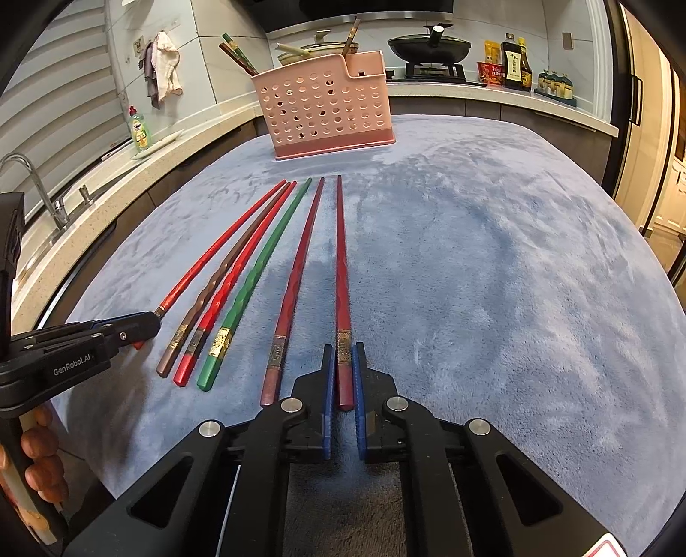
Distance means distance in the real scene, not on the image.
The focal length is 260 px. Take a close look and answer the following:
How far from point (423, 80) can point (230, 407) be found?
38.93 inches

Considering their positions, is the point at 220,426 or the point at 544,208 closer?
the point at 220,426

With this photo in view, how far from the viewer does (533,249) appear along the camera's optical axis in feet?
0.492

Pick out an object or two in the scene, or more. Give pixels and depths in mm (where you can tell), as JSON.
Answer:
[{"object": "pan", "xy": [428, 43]}, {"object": "holder", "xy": [324, 105], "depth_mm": 299}, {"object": "green soap bottle", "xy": [139, 128]}, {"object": "sink tap", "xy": [46, 199]}]

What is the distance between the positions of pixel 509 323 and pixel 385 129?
31.9 centimetres

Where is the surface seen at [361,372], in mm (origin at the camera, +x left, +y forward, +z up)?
(-6, 97, -32)

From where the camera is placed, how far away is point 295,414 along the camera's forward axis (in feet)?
0.235

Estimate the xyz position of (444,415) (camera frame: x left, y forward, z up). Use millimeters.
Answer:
(-42, 98, -54)

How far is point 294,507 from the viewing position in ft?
0.261

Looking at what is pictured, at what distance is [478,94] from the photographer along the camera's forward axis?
0.555 m

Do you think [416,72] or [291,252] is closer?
[291,252]

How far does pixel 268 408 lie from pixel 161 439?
0.098m

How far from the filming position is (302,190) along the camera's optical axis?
261mm

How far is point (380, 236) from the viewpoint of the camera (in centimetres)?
18.7

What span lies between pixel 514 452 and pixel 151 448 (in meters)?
0.171

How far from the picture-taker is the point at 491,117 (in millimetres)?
604

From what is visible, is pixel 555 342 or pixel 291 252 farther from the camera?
pixel 291 252

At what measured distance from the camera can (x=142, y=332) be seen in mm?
141
